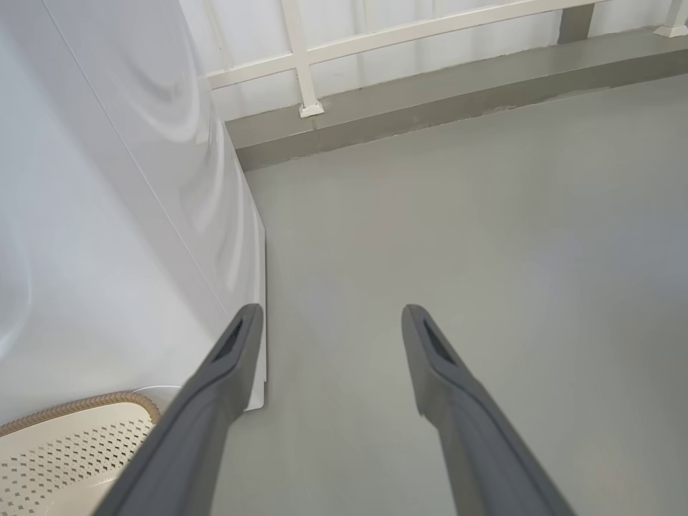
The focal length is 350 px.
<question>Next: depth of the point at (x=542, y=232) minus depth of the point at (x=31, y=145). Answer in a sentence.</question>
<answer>The additional distance from the camera to the point at (x=542, y=232), beyond the point at (x=31, y=145), is 43.6 centimetres.</answer>
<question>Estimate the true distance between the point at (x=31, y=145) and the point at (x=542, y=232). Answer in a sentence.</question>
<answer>The point at (x=542, y=232) lies at a distance from the point at (x=31, y=145) of about 68.5 centimetres.</answer>
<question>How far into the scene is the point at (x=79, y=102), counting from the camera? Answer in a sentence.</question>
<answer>In this image, the depth of the point at (x=79, y=102) is roughly 21.6 centimetres.</answer>
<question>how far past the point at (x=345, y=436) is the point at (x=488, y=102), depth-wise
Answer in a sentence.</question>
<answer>With the point at (x=345, y=436) set to zero depth, the point at (x=488, y=102) sits at 57.0 centimetres.</answer>
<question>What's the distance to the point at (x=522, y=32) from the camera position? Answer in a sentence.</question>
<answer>Along the camera's viewing axis, the point at (x=522, y=32) is 114.7 centimetres out.</answer>
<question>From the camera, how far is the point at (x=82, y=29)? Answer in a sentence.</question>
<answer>Measured from the camera, the point at (x=82, y=29) is 23.7 centimetres away.</answer>
